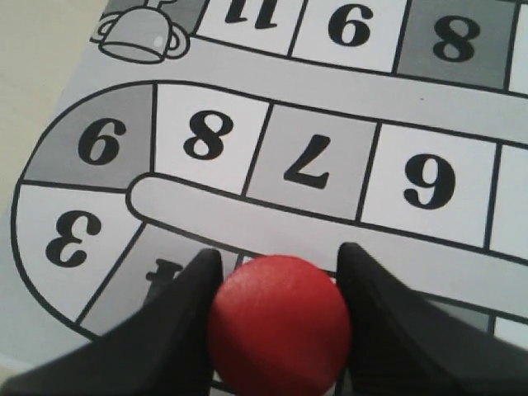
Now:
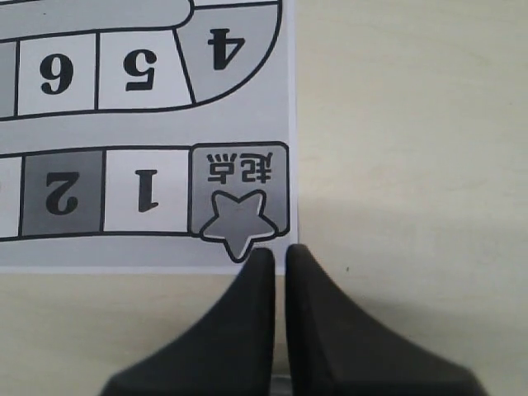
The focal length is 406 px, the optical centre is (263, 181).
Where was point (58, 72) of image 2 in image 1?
[430, 179]
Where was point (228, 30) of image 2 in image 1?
out of view
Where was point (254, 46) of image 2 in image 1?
out of view
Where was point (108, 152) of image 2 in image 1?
[499, 320]
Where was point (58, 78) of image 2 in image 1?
[429, 188]
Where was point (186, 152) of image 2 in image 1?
out of view
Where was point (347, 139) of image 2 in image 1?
out of view
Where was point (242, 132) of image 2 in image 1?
out of view
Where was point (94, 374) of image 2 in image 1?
out of view
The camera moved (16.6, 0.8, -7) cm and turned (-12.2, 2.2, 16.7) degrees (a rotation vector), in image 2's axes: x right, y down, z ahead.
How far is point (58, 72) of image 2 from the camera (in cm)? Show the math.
Match in image 1: (430, 179)
Lens distortion: small
With the camera's turn undone = (430, 179) rotated by (12.2, -2.2, -16.7) degrees = (397, 46)
Disparity in x = 397 − 58 = 339 px
Pixels from centre = 397 − 263 = 134 px
Depth = (focal length × move right − pixels from centre × move ahead) / disparity = (406 × 16.6 − 134 × (-7)) / 339 = (6739.6 − (-938)) / 339 = 7677.6 / 339 = 22.6 cm
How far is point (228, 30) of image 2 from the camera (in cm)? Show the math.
Match in image 1: out of view, so can't triangulate
Depth ≈ 22.1 cm
